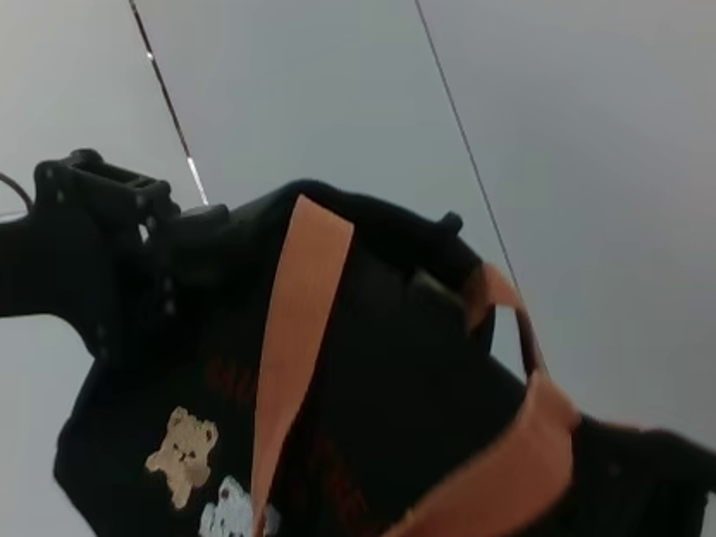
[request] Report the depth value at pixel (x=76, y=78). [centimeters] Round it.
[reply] The camera is 98cm from pixel (x=76, y=78).
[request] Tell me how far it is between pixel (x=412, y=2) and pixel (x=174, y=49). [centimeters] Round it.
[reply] roughly 34cm
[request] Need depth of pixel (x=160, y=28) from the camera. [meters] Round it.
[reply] It's about 1.01m away.
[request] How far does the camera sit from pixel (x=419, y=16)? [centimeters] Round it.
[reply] Depth: 73cm.
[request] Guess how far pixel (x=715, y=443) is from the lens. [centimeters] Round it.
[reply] Depth: 63cm.
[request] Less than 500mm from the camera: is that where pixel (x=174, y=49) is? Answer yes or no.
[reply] no
